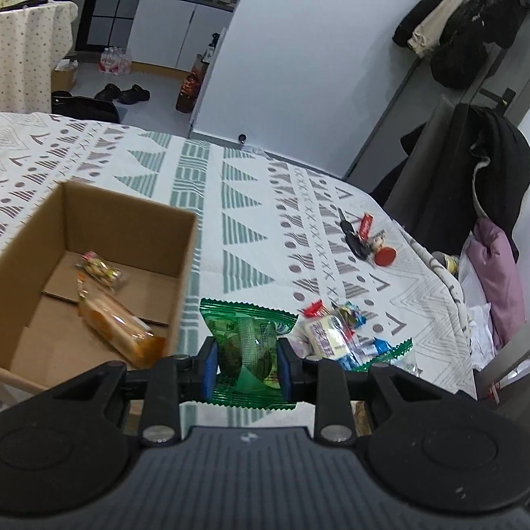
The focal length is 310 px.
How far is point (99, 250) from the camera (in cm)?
30.5
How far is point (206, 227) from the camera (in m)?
0.418
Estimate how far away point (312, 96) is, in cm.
128.3
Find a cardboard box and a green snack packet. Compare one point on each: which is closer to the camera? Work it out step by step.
Cardboard box: pixel (21, 334), depth ≈ 21.8 cm
Green snack packet: pixel (245, 332), depth ≈ 13.8 cm
Comparison: 13.8 < 21.8
Closer: green snack packet
